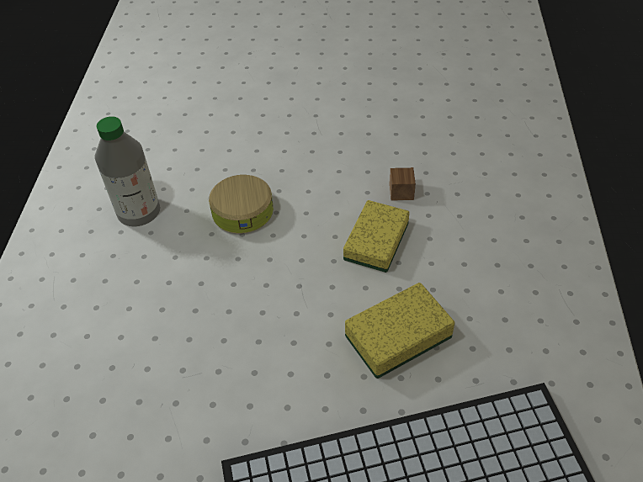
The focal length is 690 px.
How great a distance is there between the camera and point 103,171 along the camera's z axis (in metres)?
0.87

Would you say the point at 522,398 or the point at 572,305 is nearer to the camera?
the point at 522,398

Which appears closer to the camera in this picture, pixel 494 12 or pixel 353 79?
pixel 353 79

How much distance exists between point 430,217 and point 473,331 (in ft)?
0.61

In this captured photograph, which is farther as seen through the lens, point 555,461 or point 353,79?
point 353,79

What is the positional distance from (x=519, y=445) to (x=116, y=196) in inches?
22.65

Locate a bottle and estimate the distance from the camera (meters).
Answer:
[125, 174], 0.869 meters

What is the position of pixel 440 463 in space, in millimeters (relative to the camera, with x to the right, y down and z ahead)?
(121, 225, 697)

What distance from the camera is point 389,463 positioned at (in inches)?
27.35

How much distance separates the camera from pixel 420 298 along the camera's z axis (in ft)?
2.65

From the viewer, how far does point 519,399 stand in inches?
28.98

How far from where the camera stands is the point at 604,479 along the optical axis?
2.280ft

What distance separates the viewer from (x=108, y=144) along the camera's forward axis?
84.8 cm

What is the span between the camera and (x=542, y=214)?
0.93 metres

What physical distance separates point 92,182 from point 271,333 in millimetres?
381

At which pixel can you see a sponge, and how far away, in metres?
[399,330], 0.780 metres

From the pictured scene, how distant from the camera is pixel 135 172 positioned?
87.6cm

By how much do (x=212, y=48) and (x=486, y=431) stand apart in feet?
2.67

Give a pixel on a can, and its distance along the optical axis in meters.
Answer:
(241,203), 0.913 meters

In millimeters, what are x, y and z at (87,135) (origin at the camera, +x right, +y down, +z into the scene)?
(-365, -165, 1069)
